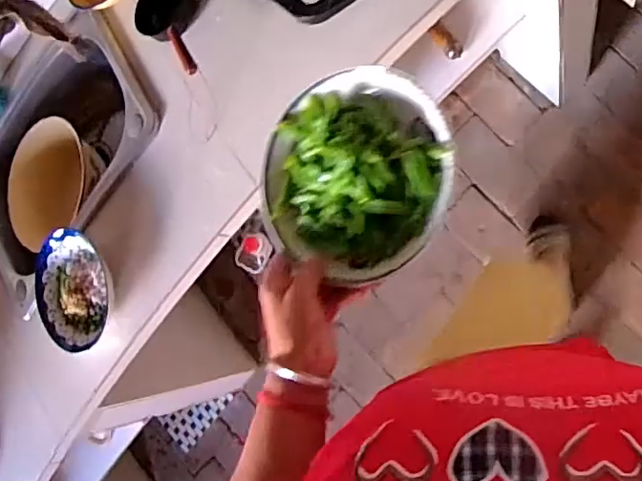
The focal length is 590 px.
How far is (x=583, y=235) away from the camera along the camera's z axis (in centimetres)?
125.7

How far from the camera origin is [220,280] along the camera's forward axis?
1690 millimetres

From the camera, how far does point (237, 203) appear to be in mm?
769

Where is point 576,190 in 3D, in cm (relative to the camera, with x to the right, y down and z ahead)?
(58.5, -11.1, 125.6)

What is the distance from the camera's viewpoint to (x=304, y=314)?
0.51 metres

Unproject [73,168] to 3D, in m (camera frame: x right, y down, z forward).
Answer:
(-0.432, -0.092, 0.938)

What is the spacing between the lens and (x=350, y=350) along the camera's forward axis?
4.437 ft

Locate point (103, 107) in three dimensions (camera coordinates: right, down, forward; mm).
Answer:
(-403, -202, 983)

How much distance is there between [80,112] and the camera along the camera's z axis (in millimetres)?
1024

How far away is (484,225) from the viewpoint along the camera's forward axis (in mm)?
1342

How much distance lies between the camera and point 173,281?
0.82 m

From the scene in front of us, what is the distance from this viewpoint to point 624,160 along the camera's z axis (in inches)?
48.11
